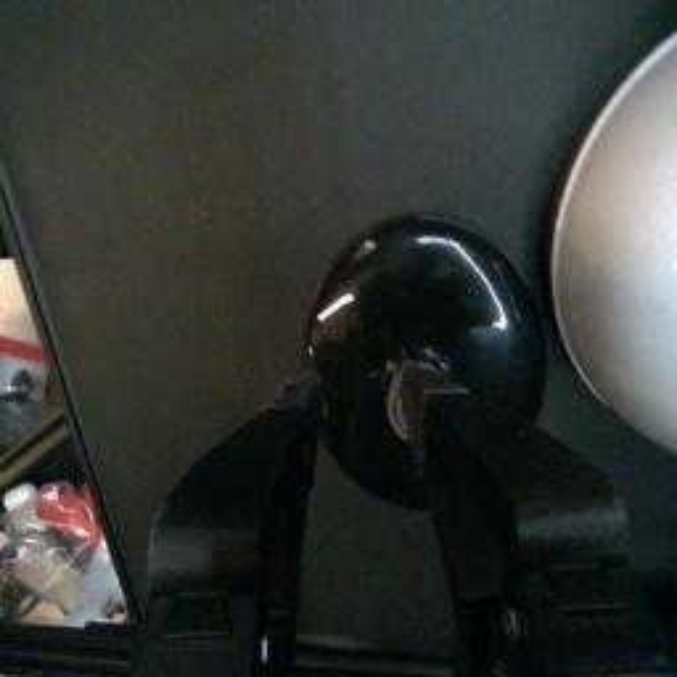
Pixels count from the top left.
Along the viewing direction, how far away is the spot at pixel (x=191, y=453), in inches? roughly 8.9in
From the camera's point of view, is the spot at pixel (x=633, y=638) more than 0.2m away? no
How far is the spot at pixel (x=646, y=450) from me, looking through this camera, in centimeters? roughly 19.7cm
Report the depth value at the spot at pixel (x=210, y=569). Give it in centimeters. roughly 7.0cm
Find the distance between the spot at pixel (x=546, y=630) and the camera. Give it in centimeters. roughly 6.5cm
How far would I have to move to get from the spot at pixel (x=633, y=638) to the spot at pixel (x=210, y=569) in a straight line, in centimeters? roughly 6.8cm
